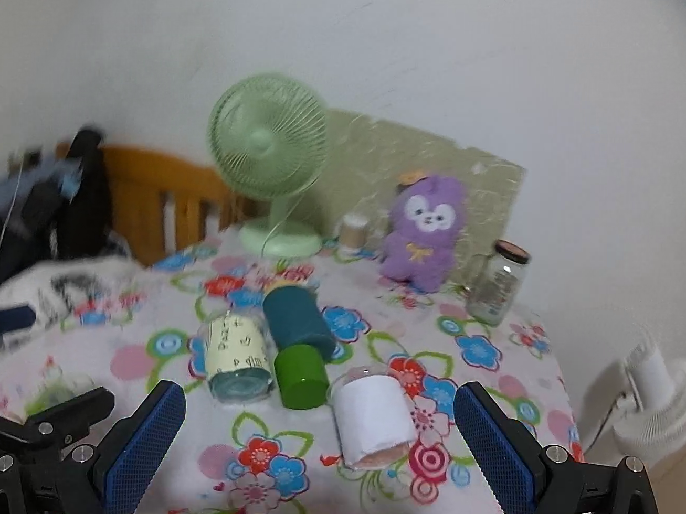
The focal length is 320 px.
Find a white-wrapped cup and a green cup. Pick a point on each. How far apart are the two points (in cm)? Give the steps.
White-wrapped cup: pixel (375, 426), depth ≈ 24.1 cm
Green cup: pixel (299, 367), depth ≈ 30.1 cm
Difference across the image ≈ 7.3 cm
Depth difference = 30.1 − 24.1 = 6.0 cm
Straight-line distance = √(difference across the image² + depth difference²) = √(7.3² + 6.0²) = 9.4 cm
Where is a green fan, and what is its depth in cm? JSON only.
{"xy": [267, 125], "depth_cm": 45.0}
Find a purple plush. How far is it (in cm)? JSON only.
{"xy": [428, 215], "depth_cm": 55.2}
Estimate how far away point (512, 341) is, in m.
0.492
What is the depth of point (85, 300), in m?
0.510
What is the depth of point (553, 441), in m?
0.303
